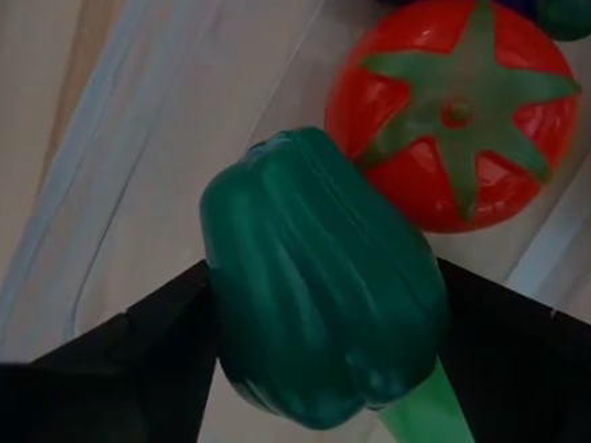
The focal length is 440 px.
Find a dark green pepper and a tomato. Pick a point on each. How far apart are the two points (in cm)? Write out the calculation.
Dark green pepper: at (329, 288), depth ≈ 6.8 cm
Tomato: at (452, 104), depth ≈ 8.3 cm
Offset across the image ≈ 4.1 cm
Depth offset = 8.3 − 6.8 = 1.5 cm
Straight-line distance = √(offset across the image² + depth offset²) = √(4.1² + 1.5²) = 4.4 cm
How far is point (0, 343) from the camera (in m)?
0.146
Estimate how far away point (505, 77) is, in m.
0.083
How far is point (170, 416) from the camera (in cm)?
7.1
